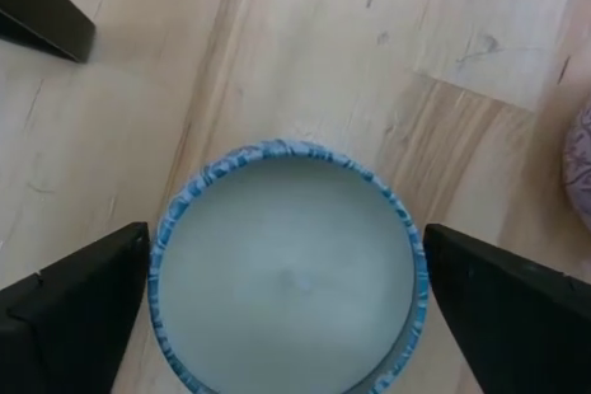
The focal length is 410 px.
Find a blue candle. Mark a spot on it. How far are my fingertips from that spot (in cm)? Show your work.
Where the fingertips would meet: pixel (290, 241), depth ≈ 11.0 cm
Blue candle: pixel (286, 268), depth ≈ 9.3 cm
Forward = object depth - fingertip depth = 9.3 - 11.0 = -1.7 cm
Right of the fingertips ≈ -0.2 cm
Down from the fingertips ≈ 0.3 cm
Distance = √(forward² + right² + down²) = √((-1.7)² + (-0.2)² + 0.3²) = 1.7 cm
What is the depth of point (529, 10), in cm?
12.2
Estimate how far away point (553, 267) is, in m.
0.123
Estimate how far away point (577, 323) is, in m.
0.062
